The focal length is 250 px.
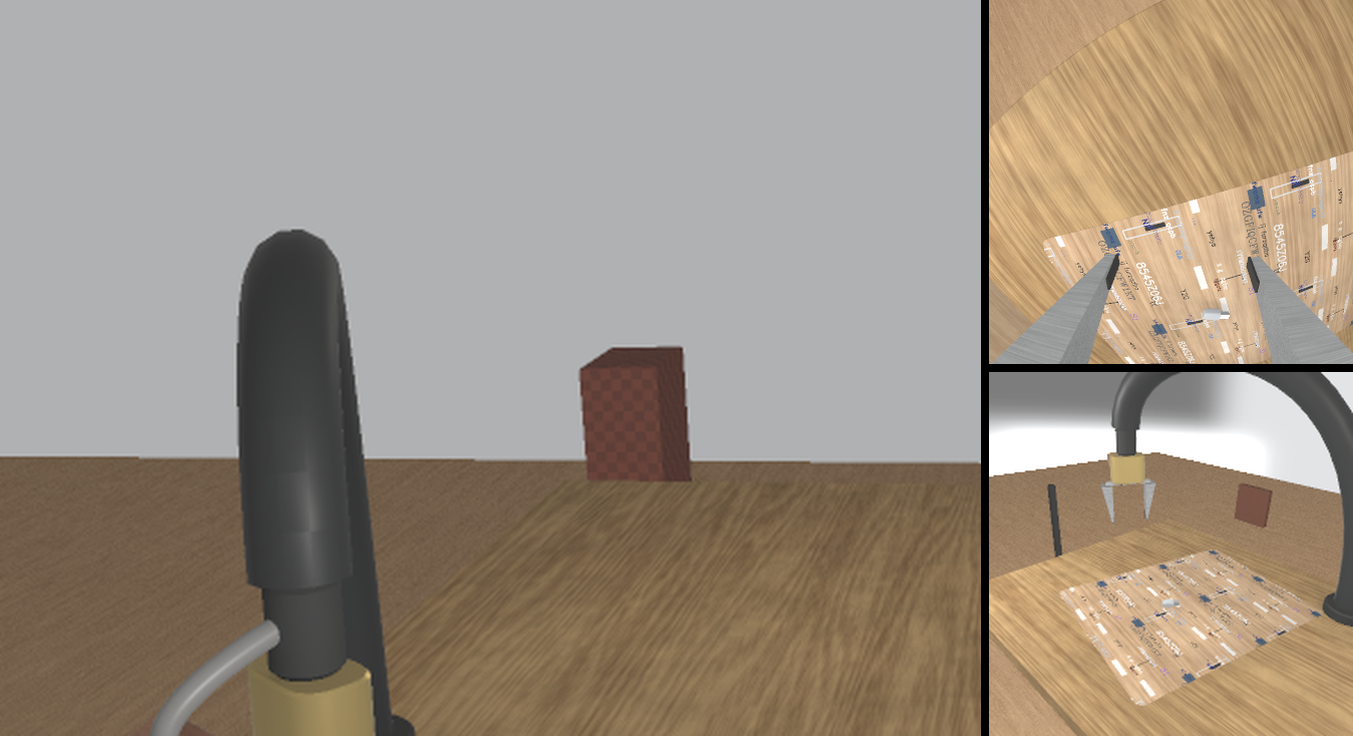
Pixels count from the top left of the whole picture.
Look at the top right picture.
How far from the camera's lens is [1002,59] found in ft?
3.133

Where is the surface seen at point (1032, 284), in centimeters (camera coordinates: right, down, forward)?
(-18.9, 13.8, 28.1)

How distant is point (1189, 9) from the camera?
183 millimetres

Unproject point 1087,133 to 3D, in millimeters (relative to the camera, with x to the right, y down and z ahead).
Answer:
(-78, -45, 220)

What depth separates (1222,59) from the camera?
0.647 ft

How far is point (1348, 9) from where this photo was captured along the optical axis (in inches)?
6.68

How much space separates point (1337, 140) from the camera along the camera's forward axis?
0.216 metres

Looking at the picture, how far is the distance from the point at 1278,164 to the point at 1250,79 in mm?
86

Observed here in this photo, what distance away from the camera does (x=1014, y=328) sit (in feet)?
1.497

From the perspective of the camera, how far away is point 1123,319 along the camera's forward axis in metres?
0.293

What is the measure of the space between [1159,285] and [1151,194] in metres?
0.113

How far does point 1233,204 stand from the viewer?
9.40 inches

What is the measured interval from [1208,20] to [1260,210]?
191 millimetres
